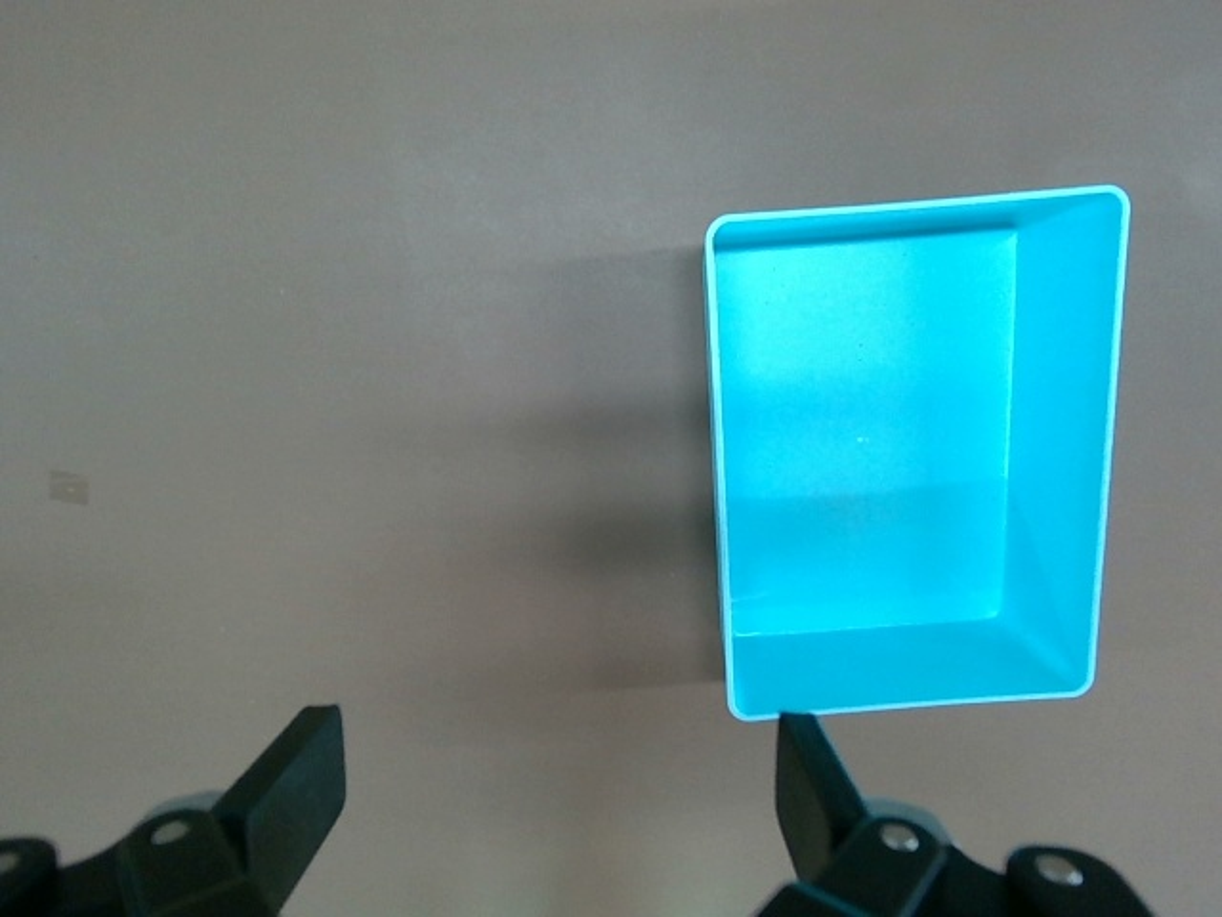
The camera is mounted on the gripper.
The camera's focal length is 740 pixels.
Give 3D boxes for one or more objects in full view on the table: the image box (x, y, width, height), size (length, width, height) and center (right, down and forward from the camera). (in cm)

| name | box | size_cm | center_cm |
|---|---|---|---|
| blue plastic bin | [706, 187, 422, 533] | [32.2, 23.2, 9.4] | [19.1, -0.1, 49.9] |

